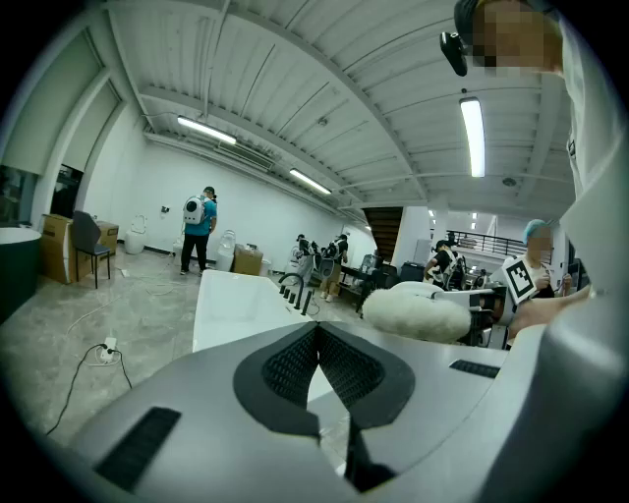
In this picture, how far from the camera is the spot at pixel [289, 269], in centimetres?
Maybe 422.9 cm.
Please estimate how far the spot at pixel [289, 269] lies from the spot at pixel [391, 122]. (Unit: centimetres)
395.6 cm or so.
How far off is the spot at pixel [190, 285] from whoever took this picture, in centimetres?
I'd estimate 181.2 cm.
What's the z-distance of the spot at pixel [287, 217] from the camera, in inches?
165.4 in, roughly.
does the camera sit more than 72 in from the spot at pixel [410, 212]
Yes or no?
yes
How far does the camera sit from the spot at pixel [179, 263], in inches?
Around 91.8 in.
